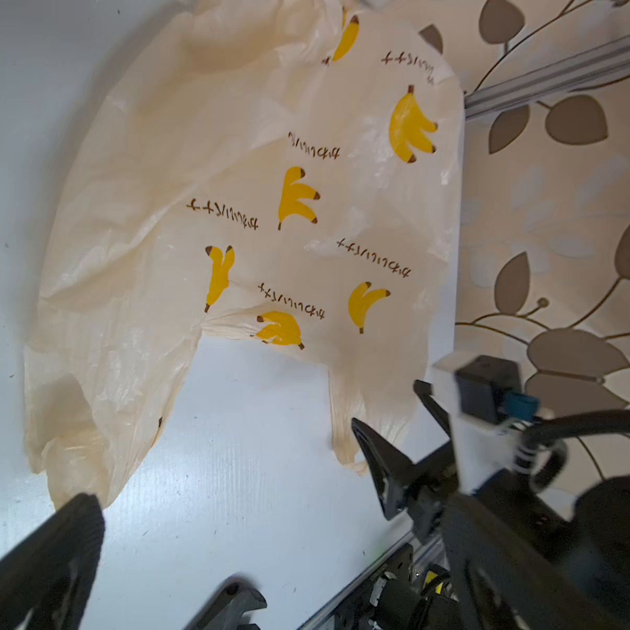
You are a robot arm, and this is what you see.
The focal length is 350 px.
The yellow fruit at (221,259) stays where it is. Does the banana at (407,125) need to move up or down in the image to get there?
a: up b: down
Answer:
b: down
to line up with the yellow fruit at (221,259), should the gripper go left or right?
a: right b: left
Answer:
b: left
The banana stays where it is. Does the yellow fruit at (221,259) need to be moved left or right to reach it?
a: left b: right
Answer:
b: right
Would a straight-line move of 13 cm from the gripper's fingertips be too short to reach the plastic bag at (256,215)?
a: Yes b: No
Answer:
a: Yes
